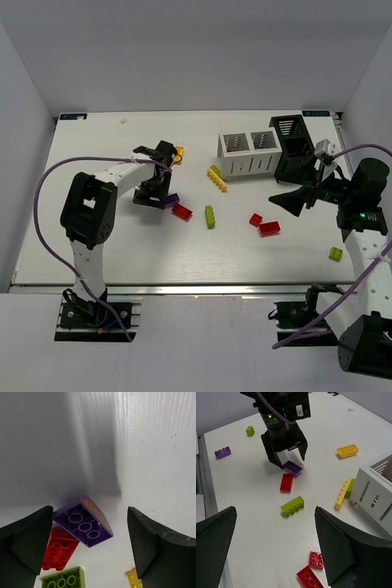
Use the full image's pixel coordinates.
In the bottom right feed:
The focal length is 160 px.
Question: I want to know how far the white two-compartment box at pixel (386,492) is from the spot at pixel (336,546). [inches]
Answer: 10.9

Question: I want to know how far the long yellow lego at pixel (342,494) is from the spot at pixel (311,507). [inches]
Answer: 3.6

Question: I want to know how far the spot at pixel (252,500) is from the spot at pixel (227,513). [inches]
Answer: 14.9

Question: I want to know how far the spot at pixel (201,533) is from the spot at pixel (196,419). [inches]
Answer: 33.9

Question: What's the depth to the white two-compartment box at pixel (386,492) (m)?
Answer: 0.321

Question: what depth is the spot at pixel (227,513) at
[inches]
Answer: 4.8

